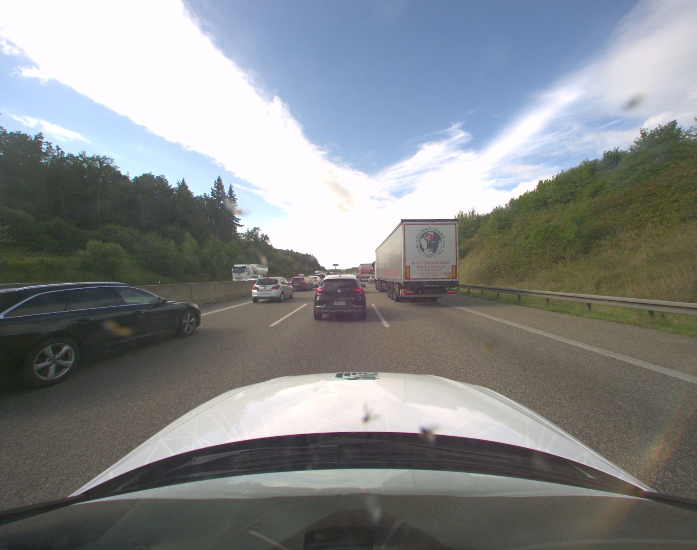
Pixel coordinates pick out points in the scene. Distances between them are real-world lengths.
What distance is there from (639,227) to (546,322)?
14.7 metres

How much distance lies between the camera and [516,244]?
25.0 meters

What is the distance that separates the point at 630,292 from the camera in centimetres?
1131

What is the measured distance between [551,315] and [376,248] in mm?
16051

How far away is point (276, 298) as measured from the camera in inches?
577

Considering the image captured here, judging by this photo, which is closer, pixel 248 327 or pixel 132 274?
pixel 248 327

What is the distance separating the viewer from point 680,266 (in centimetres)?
1098

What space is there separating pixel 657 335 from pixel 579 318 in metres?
2.43

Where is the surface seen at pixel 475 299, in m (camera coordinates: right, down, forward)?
(7.26, 1.50, 15.47)

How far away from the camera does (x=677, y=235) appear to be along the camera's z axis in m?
13.1

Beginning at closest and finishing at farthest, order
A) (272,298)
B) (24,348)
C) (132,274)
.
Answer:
(24,348)
(272,298)
(132,274)

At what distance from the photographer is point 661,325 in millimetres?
7386

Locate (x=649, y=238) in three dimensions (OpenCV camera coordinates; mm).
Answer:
(16191, -1906, 14273)

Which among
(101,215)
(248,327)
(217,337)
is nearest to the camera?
(217,337)

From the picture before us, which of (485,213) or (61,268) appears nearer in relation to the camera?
(61,268)

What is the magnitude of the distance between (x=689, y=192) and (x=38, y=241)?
60870mm

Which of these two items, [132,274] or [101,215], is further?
[101,215]

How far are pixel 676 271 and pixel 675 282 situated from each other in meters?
1.28

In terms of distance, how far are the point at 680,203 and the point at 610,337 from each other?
53.6ft

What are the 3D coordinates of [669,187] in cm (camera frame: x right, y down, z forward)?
(2054, -553, 1693)

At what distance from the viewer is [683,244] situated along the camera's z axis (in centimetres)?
1225

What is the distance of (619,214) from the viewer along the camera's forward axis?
18221mm

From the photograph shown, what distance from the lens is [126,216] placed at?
228 feet
